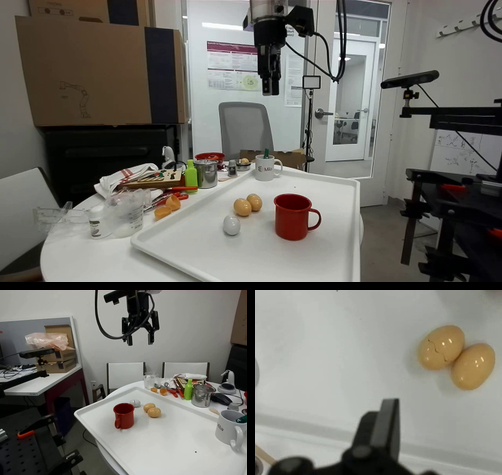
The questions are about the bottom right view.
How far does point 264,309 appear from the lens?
532mm

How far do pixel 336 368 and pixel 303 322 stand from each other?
72 millimetres

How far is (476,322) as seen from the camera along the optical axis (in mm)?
468

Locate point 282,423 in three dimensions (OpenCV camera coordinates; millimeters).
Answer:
(-133, 57, 582)

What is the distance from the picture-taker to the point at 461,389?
0.468m

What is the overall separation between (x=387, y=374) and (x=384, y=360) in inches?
0.79

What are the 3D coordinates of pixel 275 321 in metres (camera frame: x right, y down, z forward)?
(-0.133, -0.080, 0.535)

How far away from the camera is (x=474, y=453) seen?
1.739 feet

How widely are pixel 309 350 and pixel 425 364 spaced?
0.540 ft

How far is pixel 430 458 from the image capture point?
53.5 centimetres

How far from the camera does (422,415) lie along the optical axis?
52.9 centimetres

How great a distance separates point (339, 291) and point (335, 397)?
14.4cm

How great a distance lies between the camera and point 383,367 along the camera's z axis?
518 mm

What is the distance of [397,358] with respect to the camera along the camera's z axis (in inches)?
20.02

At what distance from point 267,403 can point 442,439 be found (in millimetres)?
251

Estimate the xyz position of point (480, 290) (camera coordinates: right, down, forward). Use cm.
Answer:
(12.1, -11.0, 45.5)

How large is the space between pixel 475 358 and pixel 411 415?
5.22 inches

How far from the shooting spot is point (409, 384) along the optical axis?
1.696 ft
